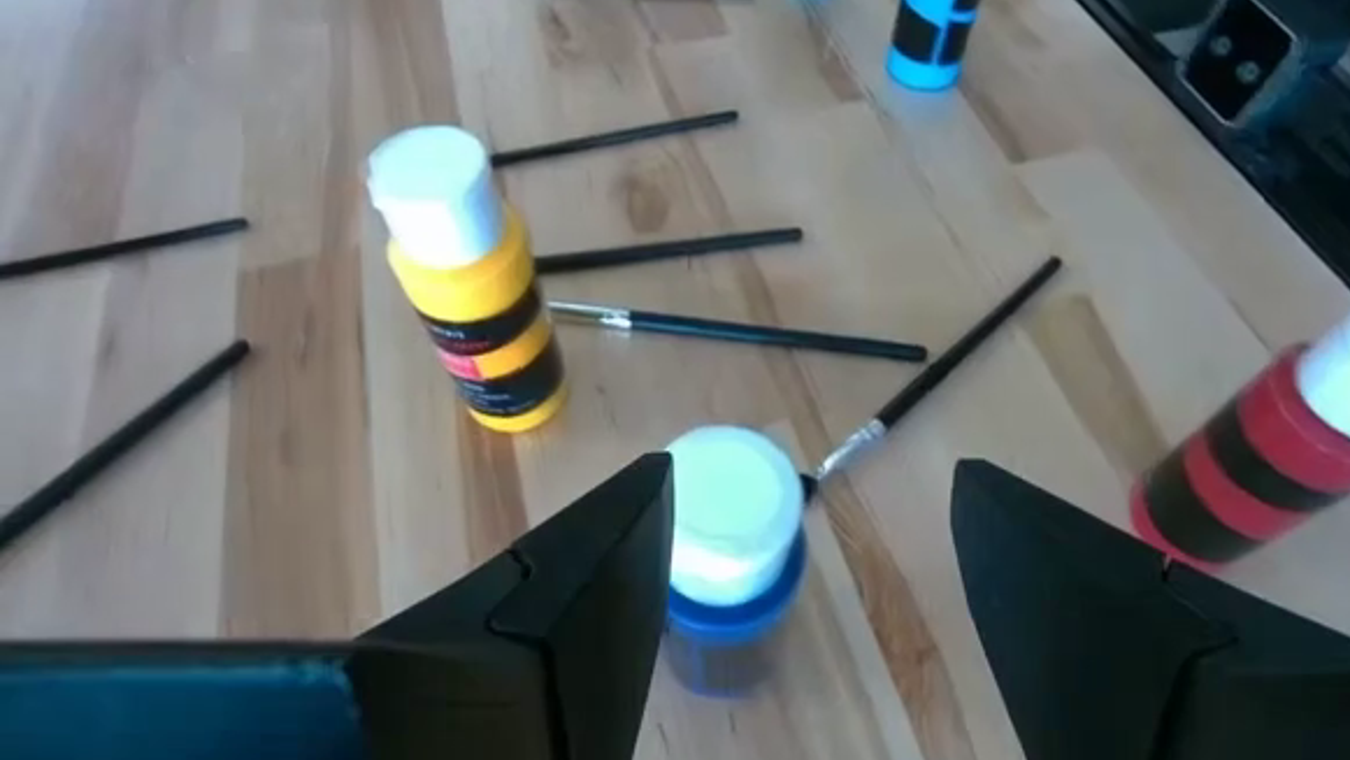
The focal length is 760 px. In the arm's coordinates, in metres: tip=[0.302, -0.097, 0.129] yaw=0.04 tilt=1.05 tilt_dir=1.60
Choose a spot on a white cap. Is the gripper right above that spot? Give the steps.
White cap: pixel (730, 556)
Going straight down, the gripper lands at: (798, 617)
Gap right in the picture ≈ -0.013 m
Gap up in the picture ≈ 0.000 m
Picture right, in the arm's axes = (cos(yaw), sin(yaw)) = (cos(0.04), sin(0.04)) = (0.999, 0.040)
Picture up, in the arm's axes = (-sin(yaw), cos(yaw)) = (-0.040, 0.999)
Move = gap right * picture right + gap up * picture up = -0.013 * (0.999, 0.040) + 0.000 * (-0.040, 0.999) = (-0.013, -0.001) m
Goal = tip + move = (0.302, -0.097) + (-0.013, -0.001) = (0.289, -0.098) m
Length of the move = sqrt((-0.013)^2 + (-0.001)^2) = 0.013 m
Lined up (within 0.02 m)? 0.013 < 0.02, so yes
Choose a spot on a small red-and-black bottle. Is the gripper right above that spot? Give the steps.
Small red-and-black bottle: pixel (1290, 433)
Going straight down, the gripper lands at: (798, 617)
Gap right in the picture ≈ 0.114 m
Gap up in the picture ≈ 0.042 m
Picture right, in the arm's axes = (cos(yaw), sin(yaw)) = (cos(0.04), sin(0.04)) = (0.999, 0.040)
Picture up, in the arm's axes = (-sin(yaw), cos(yaw)) = (-0.040, 0.999)
Move = gap right * picture right + gap up * picture up = 0.114 * (0.999, 0.040) + 0.042 * (-0.040, 0.999) = (0.112, 0.047) m
Goal = tip + move = (0.302, -0.097) + (0.112, 0.047) = (0.414, -0.050) m
Length of the move = sqrt(0.112^2 + 0.047^2) = 0.121 m
Lined up (within 0.02 m)? 0.121 >= 0.02, so no
